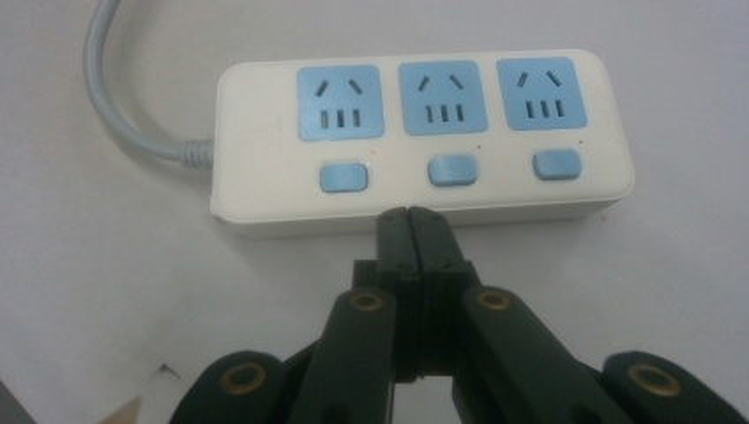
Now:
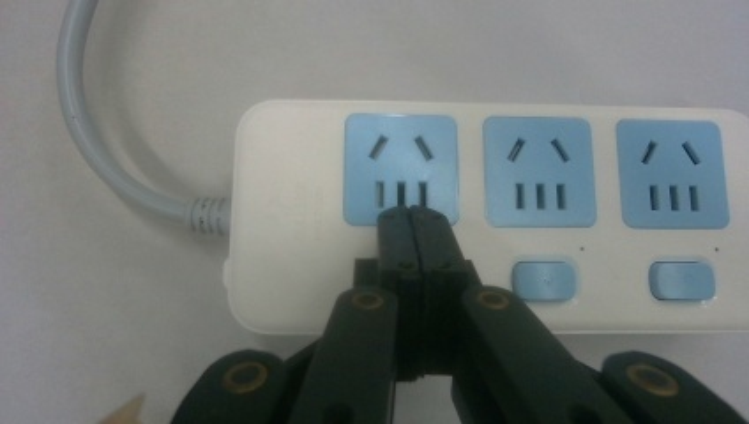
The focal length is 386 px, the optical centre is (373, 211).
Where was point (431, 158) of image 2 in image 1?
[361, 93]
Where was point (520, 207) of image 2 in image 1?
[429, 121]
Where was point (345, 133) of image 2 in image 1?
[297, 81]
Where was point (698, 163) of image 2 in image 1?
[560, 84]
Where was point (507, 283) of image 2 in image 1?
[425, 174]
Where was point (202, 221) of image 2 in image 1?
[193, 155]
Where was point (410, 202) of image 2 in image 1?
[347, 123]
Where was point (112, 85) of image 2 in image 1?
[122, 77]
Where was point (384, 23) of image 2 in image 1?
[329, 22]
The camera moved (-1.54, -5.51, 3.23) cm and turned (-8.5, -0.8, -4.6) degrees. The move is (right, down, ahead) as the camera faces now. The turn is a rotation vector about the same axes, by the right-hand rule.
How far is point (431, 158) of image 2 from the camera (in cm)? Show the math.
Same point in image 1: (361, 93)
Lens distortion: small
Without the rotation = (361, 93) rotated by (8.5, 0.8, 4.6) degrees = (378, 27)
Disparity in y = 27 - 158 = -131 px
Pixels from centre = 27 - 211 = -184 px
Depth = (focal length * move down - pixels from centre * move ahead) / disparity = (386 * (-5.51) - (-184) * 3.23) / (-131) = (-2126.86 - (-594.32)) / (-131) = -1532.54 / (-131) = 11.7 cm
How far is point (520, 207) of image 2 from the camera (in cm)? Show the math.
Same point in image 1: (429, 121)
Lens distortion: small
Without the rotation = (429, 121) rotated by (8.5, 0.8, 4.6) degrees = (447, 63)
Disparity in y = 63 - 207 = -144 px
Pixels from centre = 63 - 211 = -148 px
Depth = (focal length * move down - pixels from centre * move ahead) / disparity = (386 * (-5.51) - (-148) * 3.23) / (-144) = (-2126.86 - (-478.04)) / (-144) = -1648.82 / (-144) = 11.5 cm
